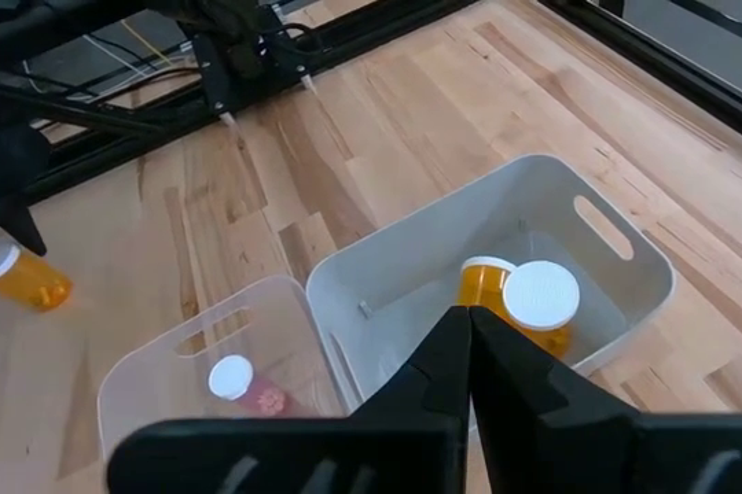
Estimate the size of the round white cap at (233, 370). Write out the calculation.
Real size ≈ 2.6 cm
Opposite edges: (221, 396), (241, 356)
Apparent size = √((241 − 221)² + (396 − 356)²) = 45 px
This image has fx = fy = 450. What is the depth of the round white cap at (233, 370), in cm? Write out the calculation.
Depth = focal length × real size ÷ apparent size = 450 × 2.6 ÷ 45 = 26.0 cm
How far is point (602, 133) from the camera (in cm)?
42.2
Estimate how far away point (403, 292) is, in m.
0.35
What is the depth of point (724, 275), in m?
0.32
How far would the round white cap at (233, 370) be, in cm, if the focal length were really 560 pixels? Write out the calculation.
Depth = focal length × real size ÷ apparent size = 560 × 2.6 ÷ 45 = 32.4 cm
